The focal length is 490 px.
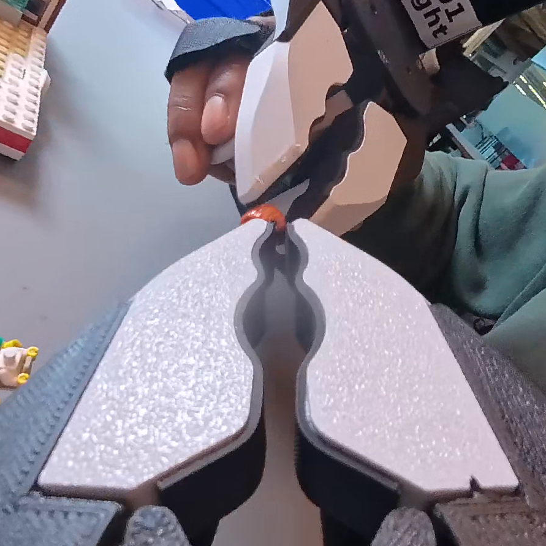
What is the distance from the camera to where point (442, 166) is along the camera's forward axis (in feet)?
1.31

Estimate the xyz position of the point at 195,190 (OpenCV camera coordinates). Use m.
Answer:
(-0.053, -0.057, 0.338)

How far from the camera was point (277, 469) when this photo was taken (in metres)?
0.22

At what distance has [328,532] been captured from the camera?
21.5cm

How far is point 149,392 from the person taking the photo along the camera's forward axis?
7.8cm

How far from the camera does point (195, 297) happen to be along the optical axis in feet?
0.32

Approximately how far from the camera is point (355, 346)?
86 mm

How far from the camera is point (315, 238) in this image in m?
0.12

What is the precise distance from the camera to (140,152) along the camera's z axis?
323 mm

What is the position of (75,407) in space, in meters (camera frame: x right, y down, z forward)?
(-0.030, 0.020, 0.075)

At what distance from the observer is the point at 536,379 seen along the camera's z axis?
280 millimetres

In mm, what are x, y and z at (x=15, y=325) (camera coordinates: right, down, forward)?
(-93, 19, 182)

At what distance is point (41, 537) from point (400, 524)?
1.68 inches
